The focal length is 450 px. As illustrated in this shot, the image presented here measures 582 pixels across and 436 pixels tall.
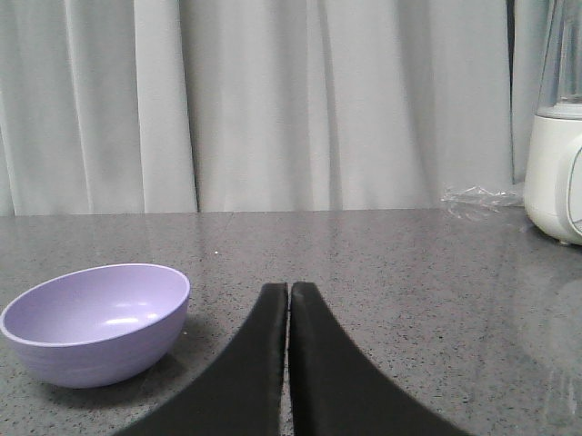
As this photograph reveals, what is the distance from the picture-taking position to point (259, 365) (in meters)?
0.078

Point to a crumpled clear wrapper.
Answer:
[476, 199]

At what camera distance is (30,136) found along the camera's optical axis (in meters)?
0.780

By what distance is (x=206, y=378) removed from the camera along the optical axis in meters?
0.074

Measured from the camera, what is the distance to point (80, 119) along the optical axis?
30.01 inches

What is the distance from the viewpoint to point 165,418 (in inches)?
2.43

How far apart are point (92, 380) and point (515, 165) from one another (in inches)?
28.85

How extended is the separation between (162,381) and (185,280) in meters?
0.079

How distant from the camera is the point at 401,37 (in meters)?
0.733

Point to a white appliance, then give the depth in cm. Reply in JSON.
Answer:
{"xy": [554, 163], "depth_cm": 56.8}

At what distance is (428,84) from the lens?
2.556 ft

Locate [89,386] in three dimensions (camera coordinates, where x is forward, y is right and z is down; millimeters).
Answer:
(312, -137, 125)

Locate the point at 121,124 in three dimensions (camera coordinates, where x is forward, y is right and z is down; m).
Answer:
(0.781, -0.290, -0.136)

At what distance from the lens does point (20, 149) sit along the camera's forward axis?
2.560 ft

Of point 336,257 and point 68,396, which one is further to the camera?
point 336,257

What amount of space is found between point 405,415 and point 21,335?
34.8 cm

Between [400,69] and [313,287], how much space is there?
0.694 meters

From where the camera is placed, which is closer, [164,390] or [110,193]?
[164,390]

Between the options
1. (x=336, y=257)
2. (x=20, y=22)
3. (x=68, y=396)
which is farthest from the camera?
(x=20, y=22)
